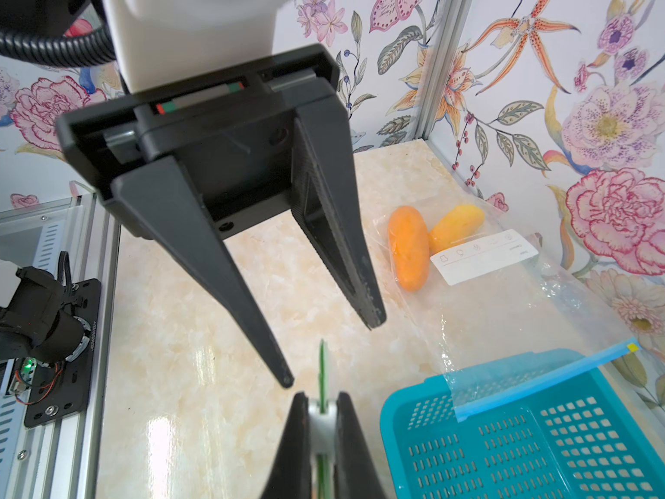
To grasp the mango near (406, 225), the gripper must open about six centimetres.
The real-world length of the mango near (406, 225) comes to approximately fifteen centimetres.
